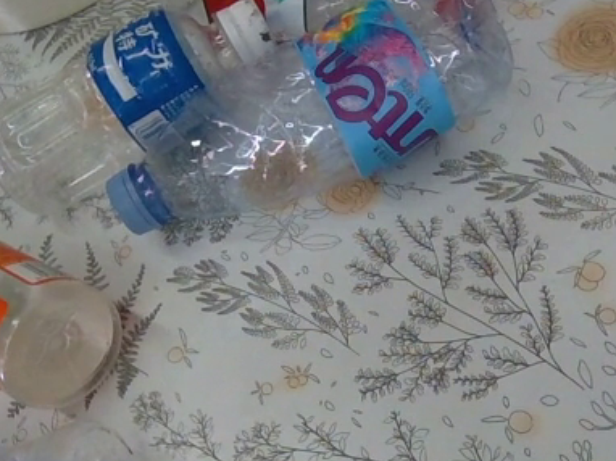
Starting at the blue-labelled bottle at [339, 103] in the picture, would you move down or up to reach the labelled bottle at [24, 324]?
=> down
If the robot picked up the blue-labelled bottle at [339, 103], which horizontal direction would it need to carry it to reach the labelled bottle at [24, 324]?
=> left
